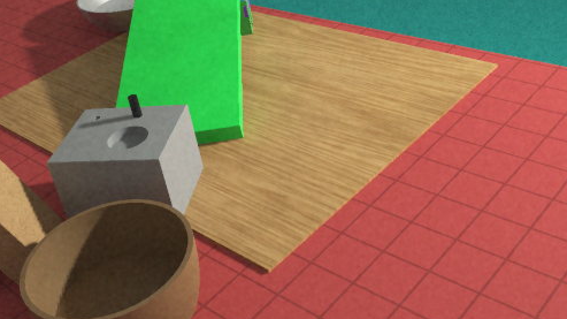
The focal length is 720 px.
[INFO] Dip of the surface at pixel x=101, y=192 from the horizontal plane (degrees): 90°
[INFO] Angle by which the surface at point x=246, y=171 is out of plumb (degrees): 90°
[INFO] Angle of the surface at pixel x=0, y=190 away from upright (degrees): 23°
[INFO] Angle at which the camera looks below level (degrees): 35°
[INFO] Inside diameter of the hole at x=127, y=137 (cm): 3.1 centimetres
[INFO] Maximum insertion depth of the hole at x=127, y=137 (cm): 0.8 centimetres
